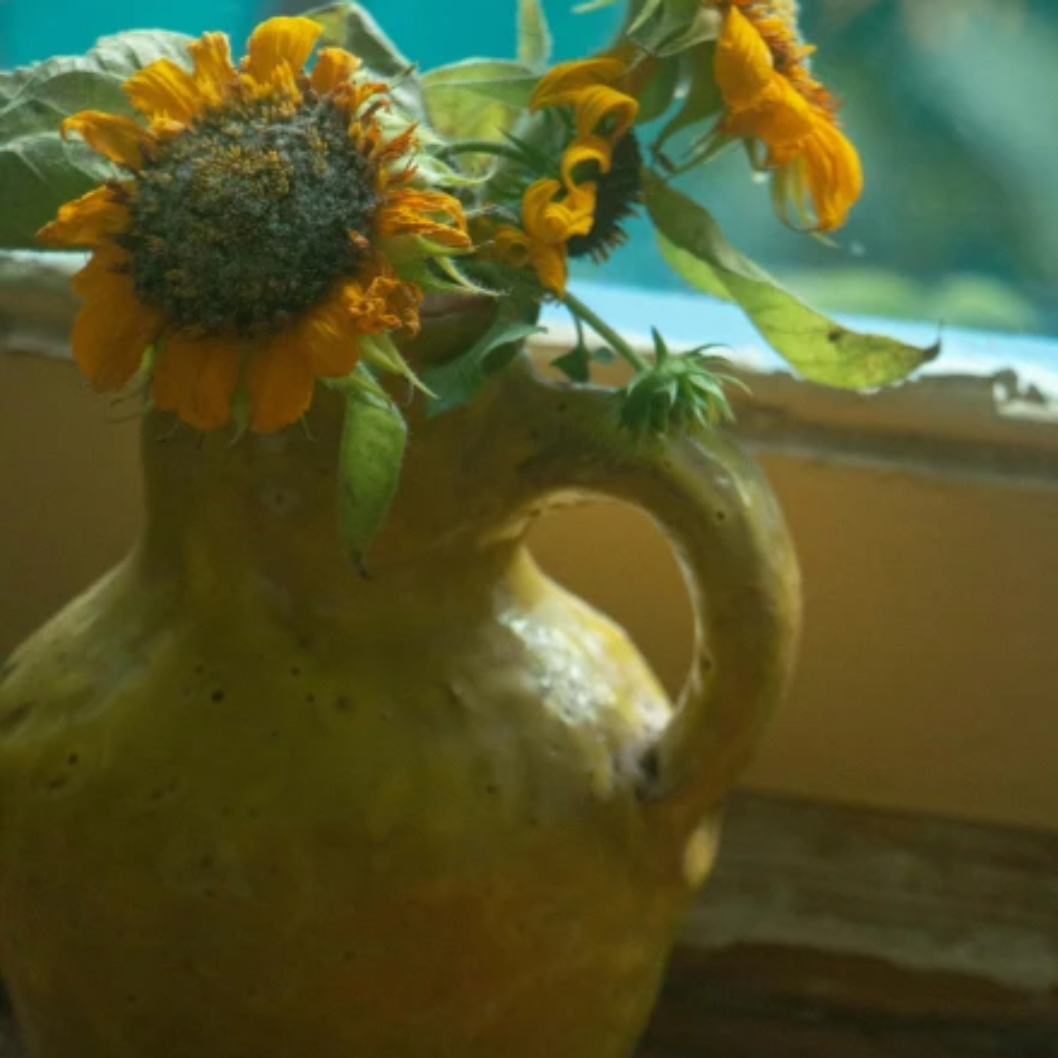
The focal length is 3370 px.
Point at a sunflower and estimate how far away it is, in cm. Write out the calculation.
Location: (246, 229)
Edges: (155, 397), (342, 51)
Size in the image = sqrt((342 - 155)^2 + (397 - 51)^2) = 393 px
Physical size ≈ 8.4 cm
Distance = focal length * physical size / size in the image = 3370 * 8.4 / 393 = 72.0 cm
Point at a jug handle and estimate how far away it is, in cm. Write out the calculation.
Location: (710, 568)
Edges: (604, 390), (753, 751)
Size in the image = sqrt((753 - 604)^2 + (751 - 390)^2) = 391 px
Physical size ≈ 9.3 cm
Distance = focal length * physical size / size in the image = 3370 * 9.3 / 391 = 80.2 cm
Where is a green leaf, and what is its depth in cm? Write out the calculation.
Location: (773, 301)
Edges: (645, 200), (888, 383)
Size in the image = sqrt((888 - 645)^2 + (383 - 200)^2) = 304 px
Physical size ≈ 7.3 cm
Distance = focal length * physical size / size in the image = 3370 * 7.3 / 304 = 80.9 cm
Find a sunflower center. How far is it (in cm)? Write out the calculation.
Location: (251, 215)
Edges: (143, 301), (349, 133)
Size in the image = sqrt((349 - 143)^2 + (301 - 133)^2) = 266 px
Physical size ≈ 5.6 cm
Distance = focal length * physical size / size in the image = 3370 * 5.6 / 266 = 70.9 cm
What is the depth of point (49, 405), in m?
0.999
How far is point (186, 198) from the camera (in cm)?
71.2
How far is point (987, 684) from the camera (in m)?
1.007
